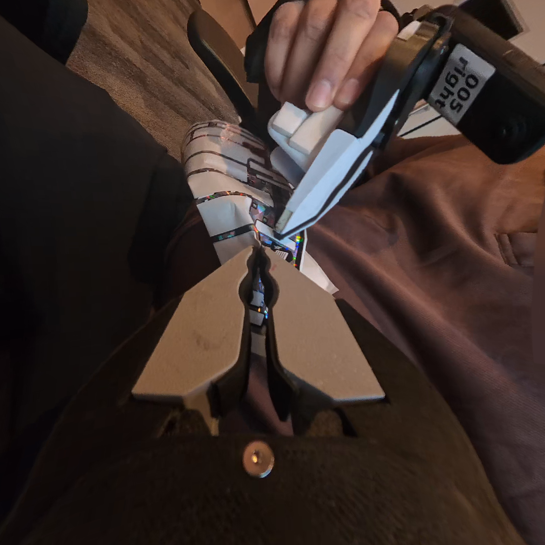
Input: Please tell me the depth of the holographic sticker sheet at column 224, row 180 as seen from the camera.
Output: 15.8 centimeters.
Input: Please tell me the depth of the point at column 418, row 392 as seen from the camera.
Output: 6.7 centimeters.
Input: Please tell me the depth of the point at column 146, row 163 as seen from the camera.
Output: 25.9 centimeters.
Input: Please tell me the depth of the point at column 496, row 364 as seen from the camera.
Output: 16.0 centimeters.
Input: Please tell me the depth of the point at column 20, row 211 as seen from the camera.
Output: 17.1 centimeters.
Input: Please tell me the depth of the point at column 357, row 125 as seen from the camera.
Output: 13.9 centimeters.
